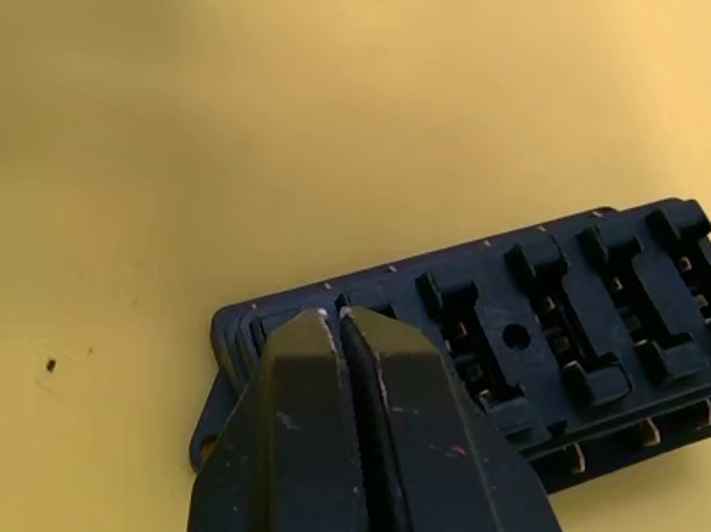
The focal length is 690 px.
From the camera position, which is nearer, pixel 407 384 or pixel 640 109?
pixel 407 384

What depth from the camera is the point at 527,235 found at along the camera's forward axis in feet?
0.454

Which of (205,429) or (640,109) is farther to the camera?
(640,109)

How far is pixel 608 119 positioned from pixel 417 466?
13.6 centimetres

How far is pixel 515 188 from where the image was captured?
16.1 centimetres

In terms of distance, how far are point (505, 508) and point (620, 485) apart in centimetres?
8.7

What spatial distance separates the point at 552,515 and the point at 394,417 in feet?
0.054

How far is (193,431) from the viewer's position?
12.0 centimetres

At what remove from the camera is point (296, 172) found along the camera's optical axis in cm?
14.6

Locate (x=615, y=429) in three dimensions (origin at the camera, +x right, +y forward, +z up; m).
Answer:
(0.044, 0.124, -0.028)

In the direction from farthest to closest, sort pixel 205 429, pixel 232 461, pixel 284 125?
pixel 284 125 → pixel 205 429 → pixel 232 461

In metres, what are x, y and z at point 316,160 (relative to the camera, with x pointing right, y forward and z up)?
(-0.008, 0.149, 0.022)

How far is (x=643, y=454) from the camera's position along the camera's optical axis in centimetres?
13.3

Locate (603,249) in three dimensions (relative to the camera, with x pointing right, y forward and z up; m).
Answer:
(0.044, 0.128, 0.003)

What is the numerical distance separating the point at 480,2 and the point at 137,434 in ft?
0.436

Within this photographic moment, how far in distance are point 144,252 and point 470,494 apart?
8.6 centimetres

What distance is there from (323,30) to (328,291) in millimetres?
69

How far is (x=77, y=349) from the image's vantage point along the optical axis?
120mm

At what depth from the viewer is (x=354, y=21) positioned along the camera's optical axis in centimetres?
16.5

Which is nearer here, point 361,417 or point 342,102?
point 361,417

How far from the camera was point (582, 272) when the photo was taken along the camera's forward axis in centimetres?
12.9

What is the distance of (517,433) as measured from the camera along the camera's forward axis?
11.6 cm

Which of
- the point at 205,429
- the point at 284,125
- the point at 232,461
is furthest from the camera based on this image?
the point at 284,125
